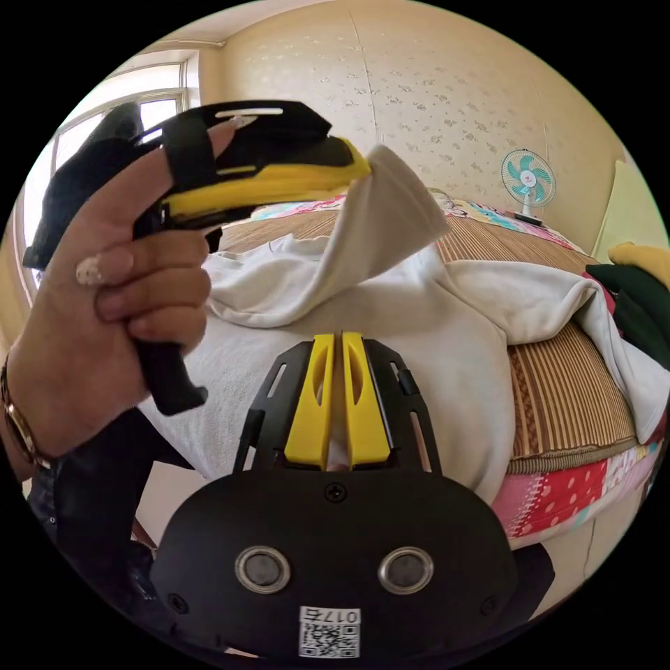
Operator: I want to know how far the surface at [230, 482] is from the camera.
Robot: 4.4 cm
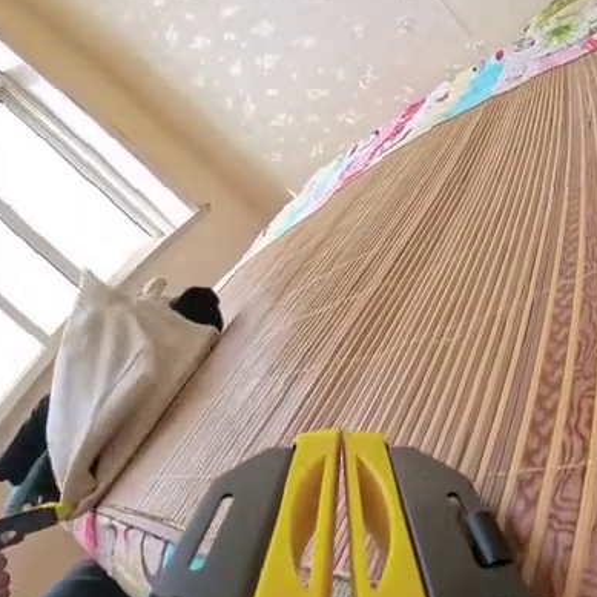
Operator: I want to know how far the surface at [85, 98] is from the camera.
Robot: 216.9 cm
